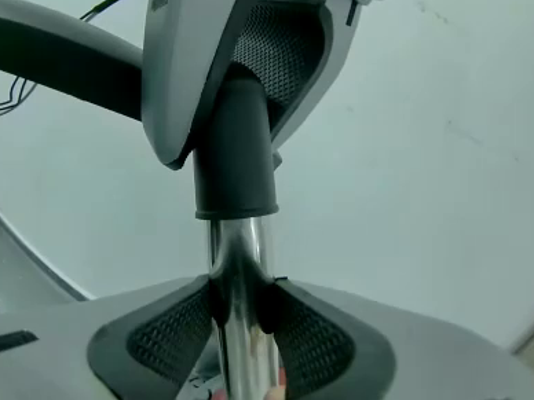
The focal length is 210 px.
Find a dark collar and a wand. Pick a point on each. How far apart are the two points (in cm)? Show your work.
Dark collar: pixel (238, 154), depth ≈ 10.5 cm
Wand: pixel (245, 300), depth ≈ 7.5 cm
Difference in the image plane ≈ 6.0 cm
Depth difference = 10.5 − 7.5 = 3.0 cm
Straight-line distance = √(difference in the image plane² + depth difference²) = √(6.0² + 3.0²) = 6.7 cm
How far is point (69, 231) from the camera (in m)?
0.467
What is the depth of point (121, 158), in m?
0.344
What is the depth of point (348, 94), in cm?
25.9
